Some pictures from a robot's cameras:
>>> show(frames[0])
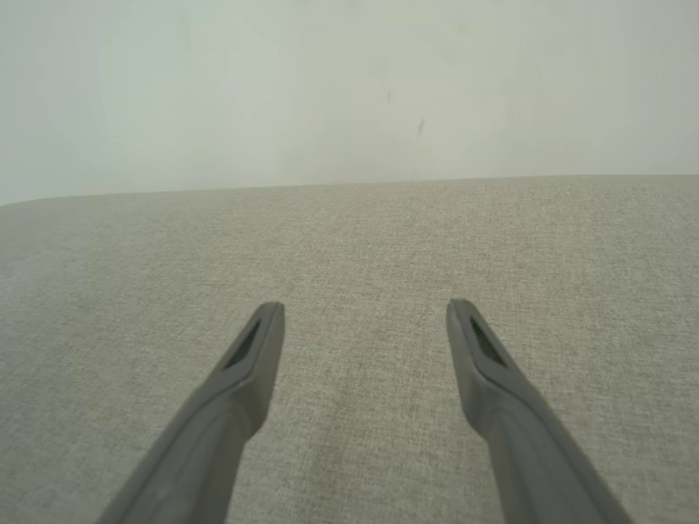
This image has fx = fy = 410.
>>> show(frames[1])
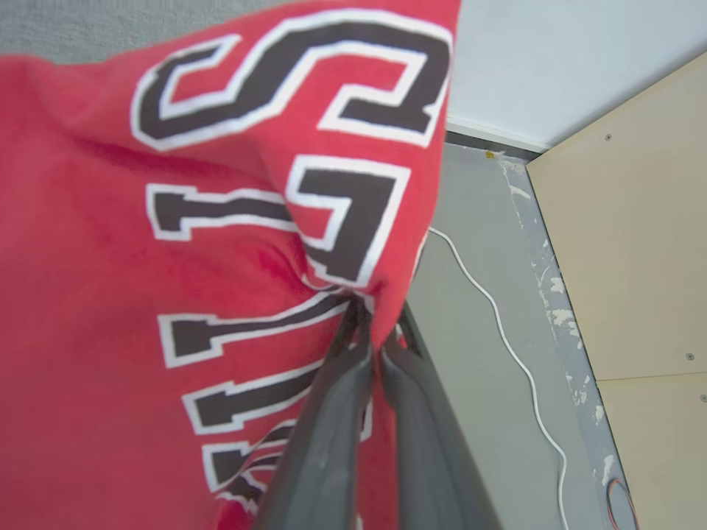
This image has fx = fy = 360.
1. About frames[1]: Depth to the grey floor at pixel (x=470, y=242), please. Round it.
around 28 in
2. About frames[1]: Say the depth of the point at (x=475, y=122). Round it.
around 28 in
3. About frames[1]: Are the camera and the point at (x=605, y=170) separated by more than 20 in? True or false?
true
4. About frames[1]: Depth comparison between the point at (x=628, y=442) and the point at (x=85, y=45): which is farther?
the point at (x=628, y=442)
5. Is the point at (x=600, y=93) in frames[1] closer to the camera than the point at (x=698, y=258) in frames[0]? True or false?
false
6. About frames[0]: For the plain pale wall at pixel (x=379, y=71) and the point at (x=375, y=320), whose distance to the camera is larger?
the plain pale wall at pixel (x=379, y=71)
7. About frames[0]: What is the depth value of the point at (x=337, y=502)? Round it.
around 4 in
